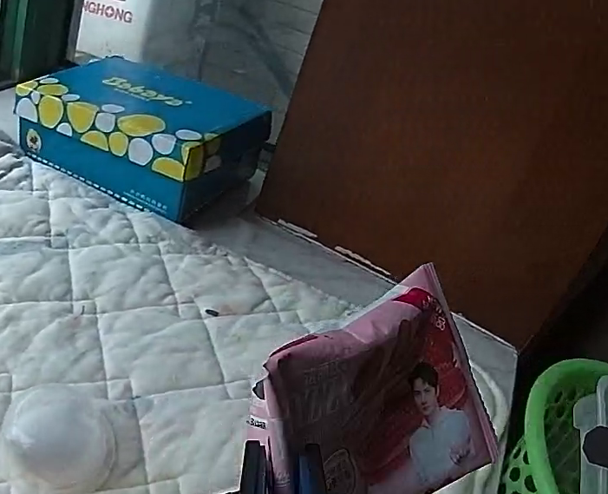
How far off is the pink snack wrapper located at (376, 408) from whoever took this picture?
14.4 centimetres
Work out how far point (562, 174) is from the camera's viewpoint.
40.6 centimetres
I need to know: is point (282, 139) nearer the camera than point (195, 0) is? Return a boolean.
true
